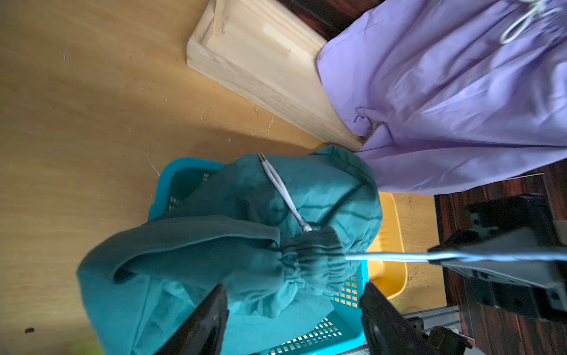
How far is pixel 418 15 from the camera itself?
1.418 ft

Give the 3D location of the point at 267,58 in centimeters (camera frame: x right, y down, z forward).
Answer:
(-5.7, -27.5, 48.1)

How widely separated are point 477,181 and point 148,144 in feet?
1.802

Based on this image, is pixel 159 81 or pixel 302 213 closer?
pixel 302 213

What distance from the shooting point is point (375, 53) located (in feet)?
1.649

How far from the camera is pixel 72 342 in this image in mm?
259

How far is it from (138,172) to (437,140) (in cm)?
52.8

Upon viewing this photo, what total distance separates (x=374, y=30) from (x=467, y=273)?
0.520m

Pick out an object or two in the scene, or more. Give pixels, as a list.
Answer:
- white wire hanger (386, 256)

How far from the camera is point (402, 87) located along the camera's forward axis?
421 millimetres

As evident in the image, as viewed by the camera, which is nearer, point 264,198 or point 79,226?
point 264,198

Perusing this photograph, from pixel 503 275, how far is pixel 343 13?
0.621m

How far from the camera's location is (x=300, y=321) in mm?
283

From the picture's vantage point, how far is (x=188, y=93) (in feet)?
1.262

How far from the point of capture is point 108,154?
31.1cm

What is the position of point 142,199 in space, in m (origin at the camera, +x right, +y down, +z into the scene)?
(-0.240, 0.029, 0.321)

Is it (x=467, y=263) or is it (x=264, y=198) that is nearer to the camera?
(x=467, y=263)

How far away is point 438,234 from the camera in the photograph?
27.42 inches
